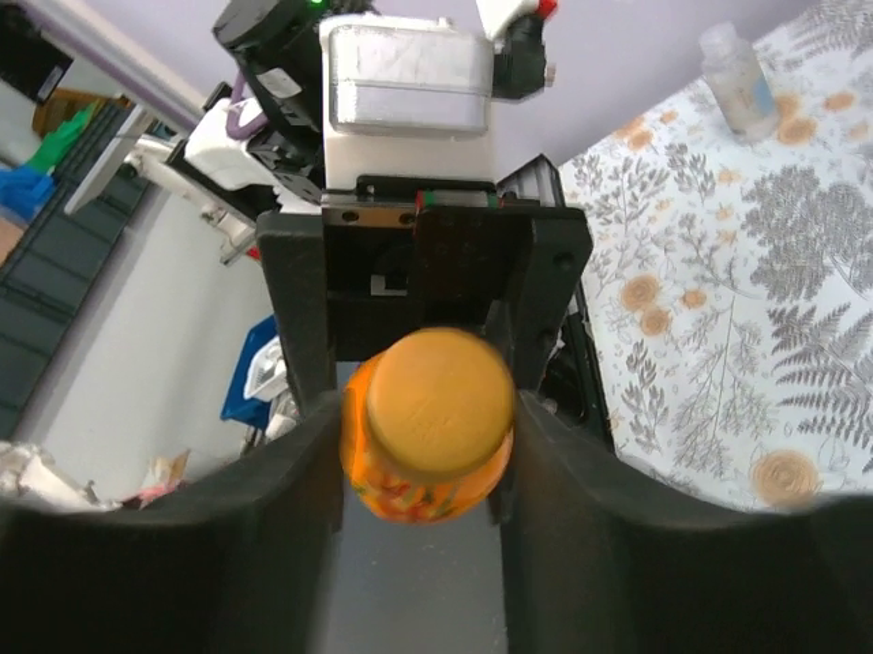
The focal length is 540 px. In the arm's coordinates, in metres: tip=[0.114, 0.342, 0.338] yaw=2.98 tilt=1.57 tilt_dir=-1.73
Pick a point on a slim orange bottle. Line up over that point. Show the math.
Slim orange bottle: at (426, 448)
Spot straight below the gripper: (432, 401)
Error right in the image ≈ 0.003 m
Error up in the image ≈ -0.018 m
Image right, in the arm's axes = (cos(yaw), sin(yaw)) = (cos(2.98), sin(2.98)) = (-0.987, 0.161)
Image up, in the arm's axes = (-sin(yaw), cos(yaw)) = (-0.161, -0.987)
Move = error right × image right + error up × image up = 0.003 × (-0.987, 0.161) + (-0.018) × (-0.161, -0.987) = (0.000, 0.018) m
Target = tip + move = (0.114, 0.342) + (0.000, 0.018) = (0.114, 0.360) m
Distance to move = √(0.000² + 0.018²) = 0.018 m
Lined up before the move (within 0.02 m)? 0.018 < 0.02, so yes
